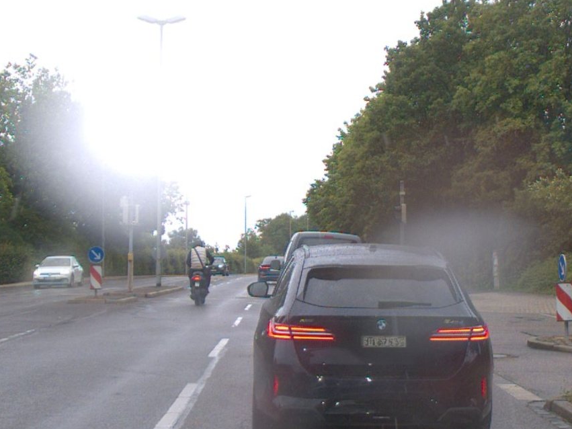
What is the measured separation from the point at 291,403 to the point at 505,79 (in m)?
42.3

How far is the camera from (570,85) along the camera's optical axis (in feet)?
160

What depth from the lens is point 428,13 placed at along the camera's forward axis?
56.6m

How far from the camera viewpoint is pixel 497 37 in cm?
4839

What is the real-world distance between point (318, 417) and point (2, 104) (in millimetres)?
55568

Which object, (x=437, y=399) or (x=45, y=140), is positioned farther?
(x=45, y=140)

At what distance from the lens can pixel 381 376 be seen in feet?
24.4

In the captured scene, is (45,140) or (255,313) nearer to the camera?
(255,313)

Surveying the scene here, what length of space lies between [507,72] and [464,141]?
4.31 m

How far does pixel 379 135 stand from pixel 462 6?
26.4 feet

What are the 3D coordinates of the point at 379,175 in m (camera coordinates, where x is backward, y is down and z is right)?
(-61.96, -2.14, 5.34)

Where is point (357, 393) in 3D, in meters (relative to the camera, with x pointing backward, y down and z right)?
(-7.46, 1.17, 0.49)

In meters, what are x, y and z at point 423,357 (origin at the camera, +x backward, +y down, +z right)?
(-7.47, 0.94, 0.95)

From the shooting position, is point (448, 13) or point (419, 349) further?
point (448, 13)

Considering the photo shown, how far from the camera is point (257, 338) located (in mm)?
7524

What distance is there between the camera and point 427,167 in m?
53.8

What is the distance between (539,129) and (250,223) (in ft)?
134

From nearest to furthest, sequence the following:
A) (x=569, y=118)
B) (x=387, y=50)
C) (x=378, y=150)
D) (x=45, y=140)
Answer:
1. (x=569, y=118)
2. (x=387, y=50)
3. (x=378, y=150)
4. (x=45, y=140)

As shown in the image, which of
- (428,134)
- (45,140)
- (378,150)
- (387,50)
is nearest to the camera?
(428,134)

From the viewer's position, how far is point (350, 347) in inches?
296

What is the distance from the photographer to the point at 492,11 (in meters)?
50.5

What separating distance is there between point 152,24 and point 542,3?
665 inches

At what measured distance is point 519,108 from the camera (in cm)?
4659
